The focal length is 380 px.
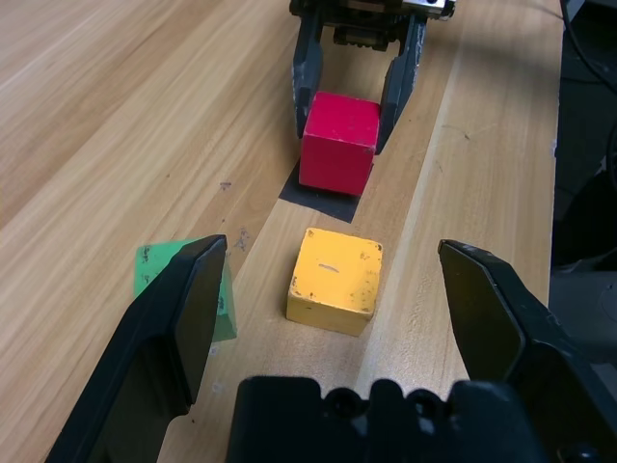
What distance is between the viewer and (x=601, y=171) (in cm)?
90.3

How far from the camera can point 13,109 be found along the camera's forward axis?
0.265 meters

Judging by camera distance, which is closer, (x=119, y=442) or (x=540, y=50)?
(x=119, y=442)

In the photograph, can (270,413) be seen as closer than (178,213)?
Yes

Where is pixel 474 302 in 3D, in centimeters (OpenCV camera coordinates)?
(4.3, 1.8, 9.9)

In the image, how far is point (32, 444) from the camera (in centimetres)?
16.3

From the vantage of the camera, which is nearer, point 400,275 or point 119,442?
point 119,442

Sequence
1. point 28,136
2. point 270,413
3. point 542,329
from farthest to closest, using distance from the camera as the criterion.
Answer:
point 28,136, point 542,329, point 270,413

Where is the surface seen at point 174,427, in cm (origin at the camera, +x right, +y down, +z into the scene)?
(-6.0, 8.6, 17.0)

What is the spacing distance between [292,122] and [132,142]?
11.1 cm

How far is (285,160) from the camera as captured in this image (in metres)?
0.256

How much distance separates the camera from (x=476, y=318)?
98 millimetres

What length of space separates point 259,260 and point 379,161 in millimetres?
110

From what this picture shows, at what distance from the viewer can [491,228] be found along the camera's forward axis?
238mm

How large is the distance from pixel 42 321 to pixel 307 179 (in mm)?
160

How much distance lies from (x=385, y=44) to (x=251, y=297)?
17.4cm

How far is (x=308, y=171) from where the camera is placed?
227 millimetres

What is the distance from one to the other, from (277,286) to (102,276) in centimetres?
9.5

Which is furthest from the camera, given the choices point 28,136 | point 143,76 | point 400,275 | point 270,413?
point 143,76

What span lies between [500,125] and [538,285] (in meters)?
0.131

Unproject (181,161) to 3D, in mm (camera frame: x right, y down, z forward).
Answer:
(-84, -48, 251)

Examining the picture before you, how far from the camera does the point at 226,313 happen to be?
0.534 ft

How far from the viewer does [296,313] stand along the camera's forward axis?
187 millimetres
